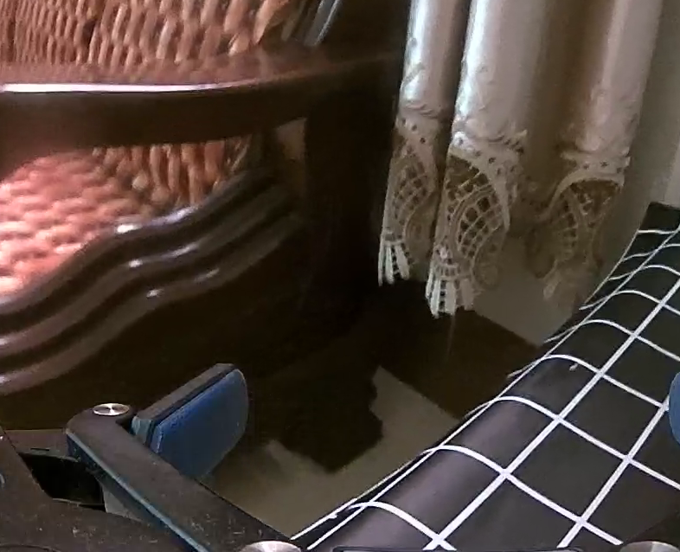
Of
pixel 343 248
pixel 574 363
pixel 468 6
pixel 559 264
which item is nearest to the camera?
pixel 574 363

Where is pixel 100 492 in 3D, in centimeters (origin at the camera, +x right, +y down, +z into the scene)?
(-3.7, 3.3, 9.0)

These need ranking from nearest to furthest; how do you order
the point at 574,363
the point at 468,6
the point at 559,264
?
the point at 574,363 → the point at 468,6 → the point at 559,264

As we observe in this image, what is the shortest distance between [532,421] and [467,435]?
0.03m

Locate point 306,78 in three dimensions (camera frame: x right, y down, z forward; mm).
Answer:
(-31, -165, 530)

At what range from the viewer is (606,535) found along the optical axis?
0.23 metres

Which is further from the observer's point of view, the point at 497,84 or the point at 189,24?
the point at 189,24

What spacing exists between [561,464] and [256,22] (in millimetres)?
522

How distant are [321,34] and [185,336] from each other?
1.032 feet

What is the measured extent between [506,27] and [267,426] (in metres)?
0.50

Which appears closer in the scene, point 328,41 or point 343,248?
point 328,41

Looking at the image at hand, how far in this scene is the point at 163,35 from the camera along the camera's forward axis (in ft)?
2.46

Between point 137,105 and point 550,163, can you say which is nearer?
point 137,105

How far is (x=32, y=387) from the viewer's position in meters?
0.51

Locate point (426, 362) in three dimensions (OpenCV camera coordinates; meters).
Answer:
(0.106, 0.108, 0.803)

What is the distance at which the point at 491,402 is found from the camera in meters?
0.31

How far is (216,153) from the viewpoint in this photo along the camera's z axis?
67.4 centimetres

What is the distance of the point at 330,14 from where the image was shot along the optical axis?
0.59 meters

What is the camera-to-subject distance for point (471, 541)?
0.764 feet

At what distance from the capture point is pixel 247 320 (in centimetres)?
66.1

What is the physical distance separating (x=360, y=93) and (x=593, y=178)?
226mm

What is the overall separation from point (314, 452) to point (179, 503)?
723 mm

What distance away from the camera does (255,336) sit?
0.68 m
